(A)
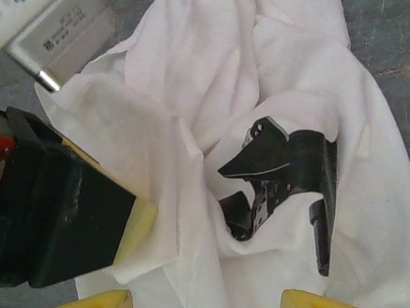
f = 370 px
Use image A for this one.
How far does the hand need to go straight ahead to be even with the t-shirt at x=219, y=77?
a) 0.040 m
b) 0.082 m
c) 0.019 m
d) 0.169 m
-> d
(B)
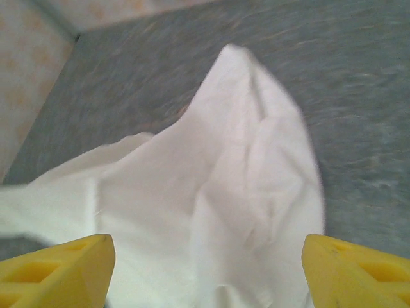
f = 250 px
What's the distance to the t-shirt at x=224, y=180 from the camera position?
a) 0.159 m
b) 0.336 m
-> b
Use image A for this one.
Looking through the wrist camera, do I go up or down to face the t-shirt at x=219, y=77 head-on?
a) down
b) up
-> b
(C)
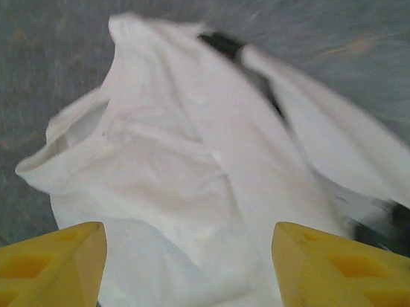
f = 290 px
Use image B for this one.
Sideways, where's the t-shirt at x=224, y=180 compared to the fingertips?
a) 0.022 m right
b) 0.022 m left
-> a
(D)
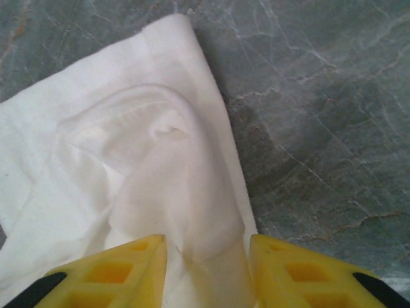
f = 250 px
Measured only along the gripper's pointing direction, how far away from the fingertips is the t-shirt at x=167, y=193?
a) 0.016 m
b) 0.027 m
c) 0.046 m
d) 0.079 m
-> b
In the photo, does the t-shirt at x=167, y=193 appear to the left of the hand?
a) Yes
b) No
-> a
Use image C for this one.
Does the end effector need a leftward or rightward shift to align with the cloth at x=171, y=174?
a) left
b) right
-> a
